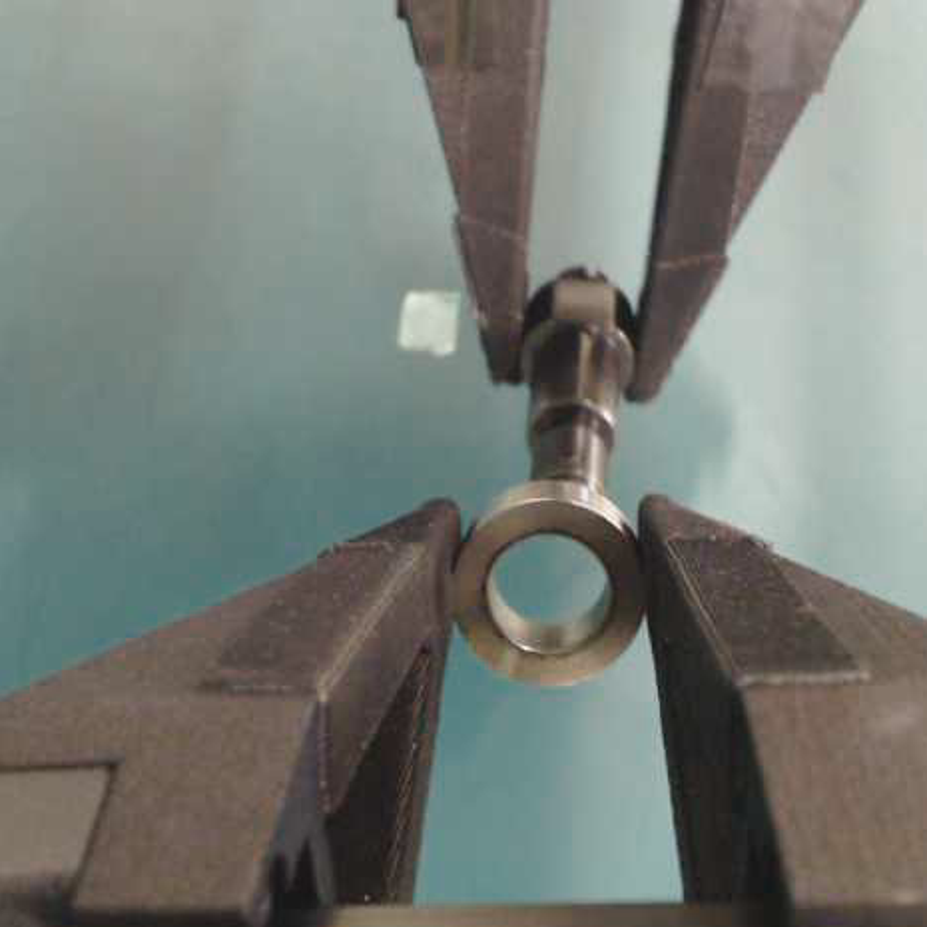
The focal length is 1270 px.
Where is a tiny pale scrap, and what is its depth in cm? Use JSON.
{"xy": [431, 319], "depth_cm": 24.2}
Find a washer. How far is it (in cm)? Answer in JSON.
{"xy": [549, 658], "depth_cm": 15.9}
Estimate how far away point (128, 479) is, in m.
0.215
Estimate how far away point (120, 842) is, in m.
0.070
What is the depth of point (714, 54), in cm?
15.4
